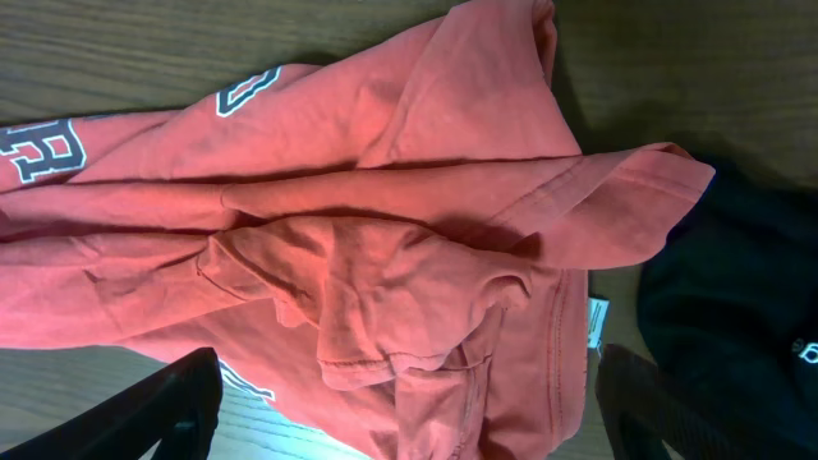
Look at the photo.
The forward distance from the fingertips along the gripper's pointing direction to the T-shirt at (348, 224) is one hundred thirty-eight millimetres.
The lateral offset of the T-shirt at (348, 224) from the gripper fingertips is thirty-two millimetres to the left.
